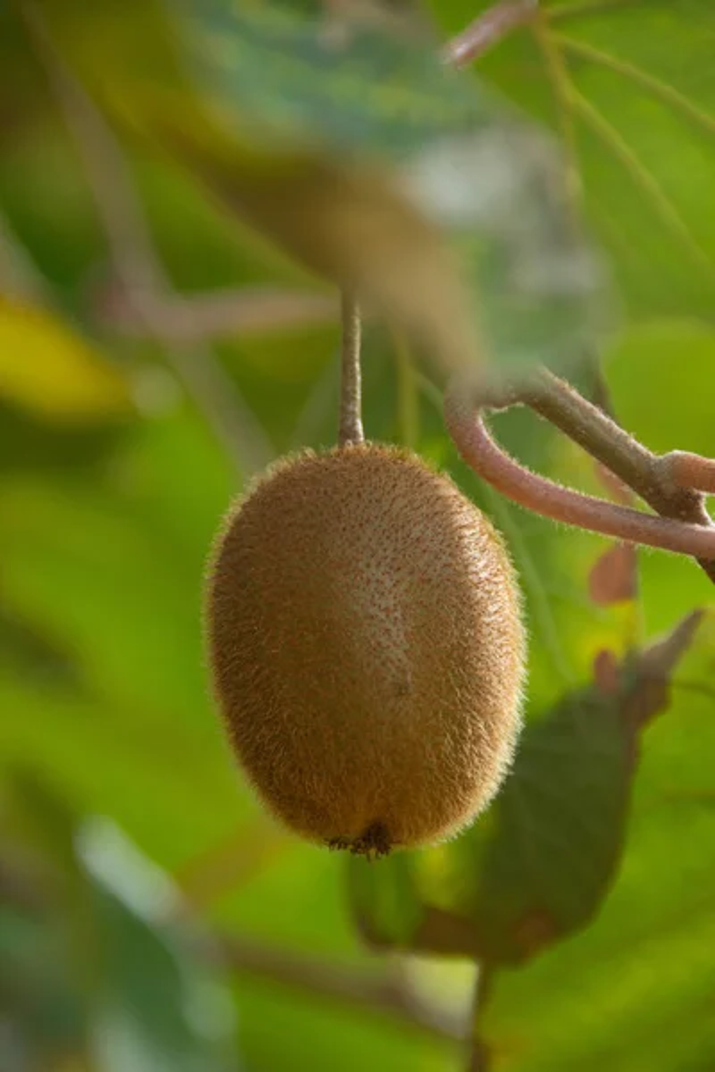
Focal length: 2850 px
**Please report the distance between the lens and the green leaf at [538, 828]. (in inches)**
20.5 in

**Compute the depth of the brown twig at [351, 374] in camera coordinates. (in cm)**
45.2 cm

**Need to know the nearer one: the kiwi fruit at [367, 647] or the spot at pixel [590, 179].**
the kiwi fruit at [367, 647]

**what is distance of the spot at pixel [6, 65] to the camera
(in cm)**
64.2 cm

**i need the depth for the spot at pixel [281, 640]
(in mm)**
433 mm

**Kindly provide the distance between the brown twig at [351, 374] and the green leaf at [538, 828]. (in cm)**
11.0 cm

